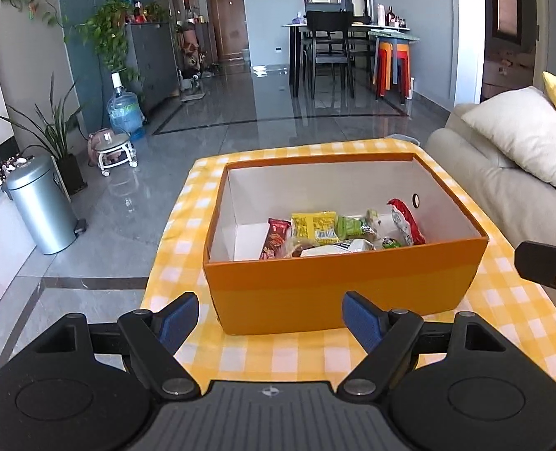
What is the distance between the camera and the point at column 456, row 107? I'd say 85.5 centimeters.
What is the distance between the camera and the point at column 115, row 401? I'd say 5.0 centimeters.
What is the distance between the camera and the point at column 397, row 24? I'd say 249.1 centimeters.
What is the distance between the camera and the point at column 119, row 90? I'd say 198.4 centimeters.
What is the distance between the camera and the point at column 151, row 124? I'd say 250.5 centimeters.
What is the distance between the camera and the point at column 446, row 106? I'd say 212.4 centimeters.
